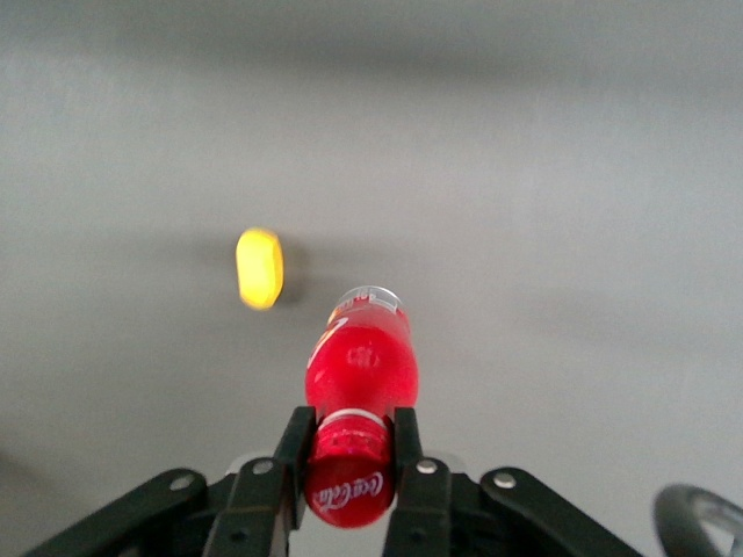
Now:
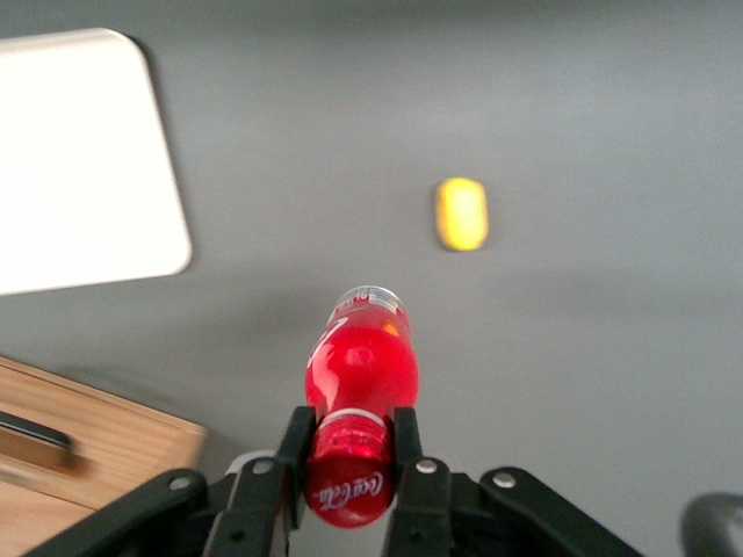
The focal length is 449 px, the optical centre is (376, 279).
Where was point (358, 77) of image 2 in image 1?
[153, 103]
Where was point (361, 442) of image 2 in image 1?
moved
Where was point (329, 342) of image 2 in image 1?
moved
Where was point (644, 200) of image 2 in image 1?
[447, 271]
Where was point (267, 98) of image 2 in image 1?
[59, 110]
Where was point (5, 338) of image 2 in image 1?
out of view
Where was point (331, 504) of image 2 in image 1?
moved
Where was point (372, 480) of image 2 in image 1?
moved
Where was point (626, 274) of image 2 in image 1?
[425, 344]
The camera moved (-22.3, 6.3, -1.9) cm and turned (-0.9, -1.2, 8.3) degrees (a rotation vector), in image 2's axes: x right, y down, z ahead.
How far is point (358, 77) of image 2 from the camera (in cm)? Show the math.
In image 1: (153, 103)
Lens distortion: small
Corrected for the turn = (153, 103) rotated by (0.9, 1.2, -8.3) degrees = (140, 130)
Disparity in x = 140 − 358 = -218 px
Pixels from centre = 140 − 376 = -236 px
Depth = (focal length × move right − pixels from centre × move ahead) / disparity = (449 × (-22.3) − (-236) × (-1.9)) / (-218) = (-10012.7 − 448.4) / (-218) = -10461.1 / (-218) = 48.0 cm
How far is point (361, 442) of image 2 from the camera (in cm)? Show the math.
In image 1: it moved, so can't triangulate
Estimated depth ≈ 12.4 cm
